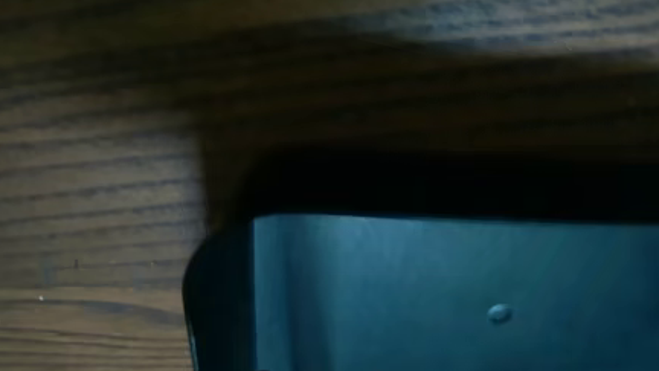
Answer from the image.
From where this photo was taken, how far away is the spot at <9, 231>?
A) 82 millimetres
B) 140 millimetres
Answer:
B) 140 millimetres
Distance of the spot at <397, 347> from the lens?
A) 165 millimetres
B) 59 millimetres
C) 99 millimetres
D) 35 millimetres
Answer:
A) 165 millimetres
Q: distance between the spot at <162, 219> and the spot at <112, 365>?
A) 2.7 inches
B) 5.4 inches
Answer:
A) 2.7 inches
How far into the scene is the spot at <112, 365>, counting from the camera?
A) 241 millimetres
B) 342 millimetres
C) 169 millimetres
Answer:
C) 169 millimetres
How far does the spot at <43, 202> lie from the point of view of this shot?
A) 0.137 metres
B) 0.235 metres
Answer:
A) 0.137 metres
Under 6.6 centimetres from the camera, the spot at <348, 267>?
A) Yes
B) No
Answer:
B) No
